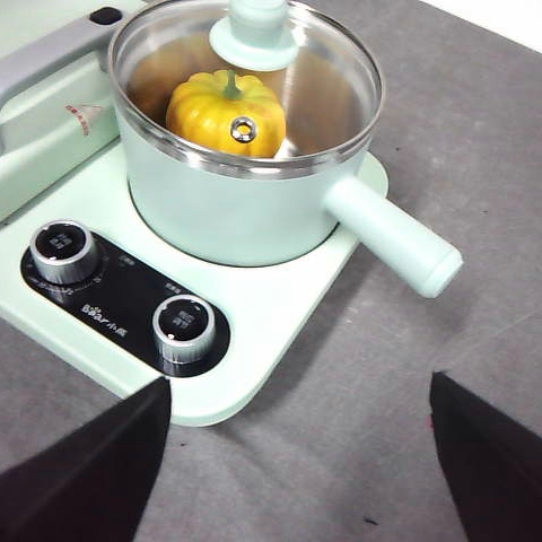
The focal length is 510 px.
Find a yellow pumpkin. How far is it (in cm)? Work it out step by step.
Pixel: (225, 113)
Endpoints: (170, 98), (285, 125)
Size in pixels = √((285 - 170)² + (125 - 98)²) = 118 px
True size ≈ 7.7 cm
Distance = focal length · true size / size in pixels = 510 · 7.7 / 118 = 33.3 cm
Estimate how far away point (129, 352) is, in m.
0.279
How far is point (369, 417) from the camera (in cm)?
34.1
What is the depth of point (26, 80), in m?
0.291
